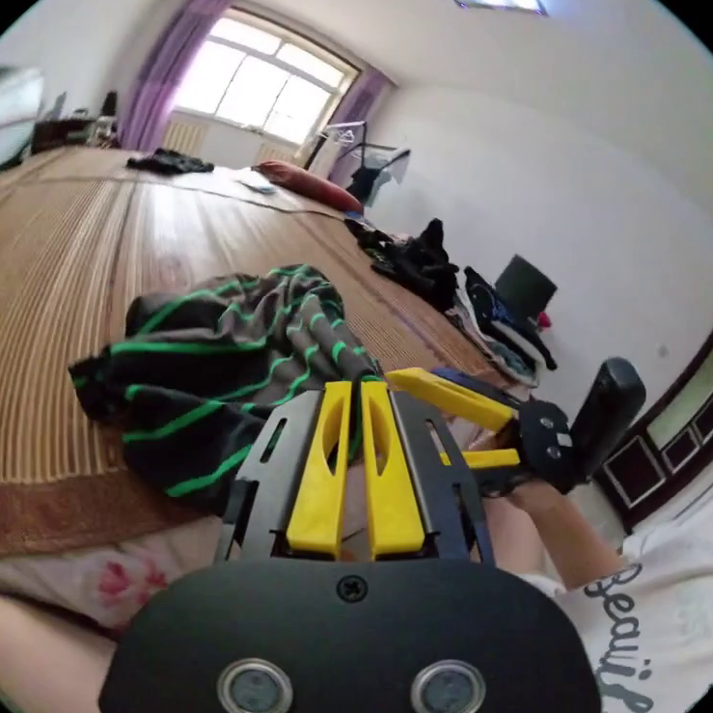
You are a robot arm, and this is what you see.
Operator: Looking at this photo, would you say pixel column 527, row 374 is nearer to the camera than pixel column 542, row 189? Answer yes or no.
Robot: Yes
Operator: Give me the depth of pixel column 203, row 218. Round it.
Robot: Around 0.8 m
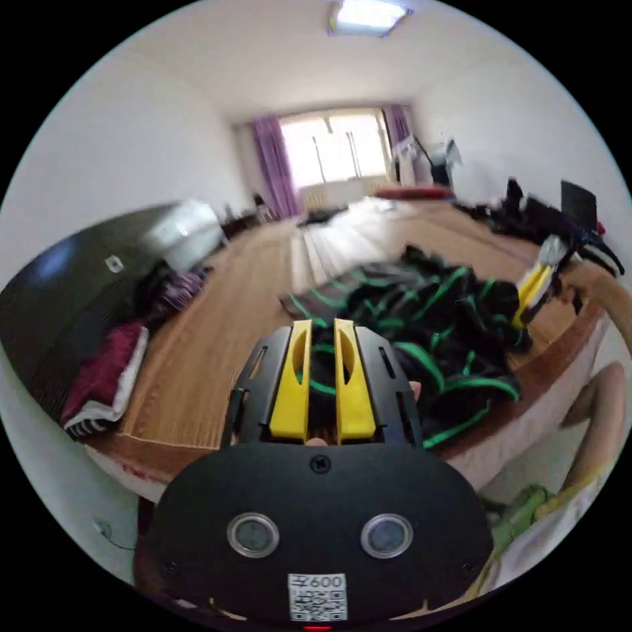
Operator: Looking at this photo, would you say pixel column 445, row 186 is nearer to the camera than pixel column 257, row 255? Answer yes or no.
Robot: No
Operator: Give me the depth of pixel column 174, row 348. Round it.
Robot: Around 0.5 m
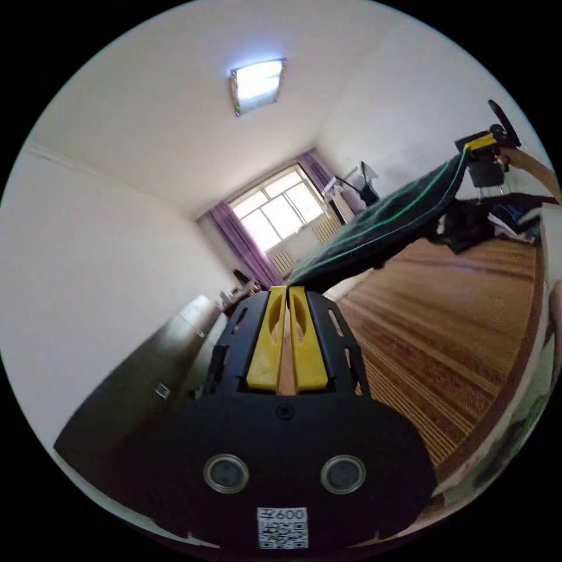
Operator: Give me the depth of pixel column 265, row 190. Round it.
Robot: Around 5.2 m
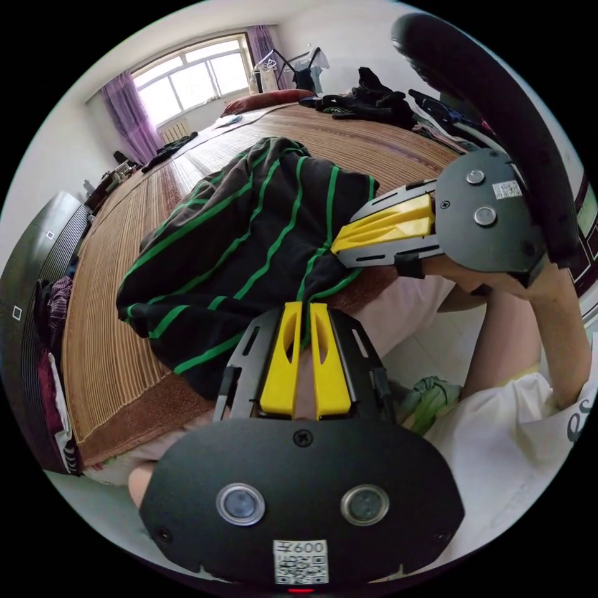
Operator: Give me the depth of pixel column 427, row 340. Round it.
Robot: Around 0.8 m
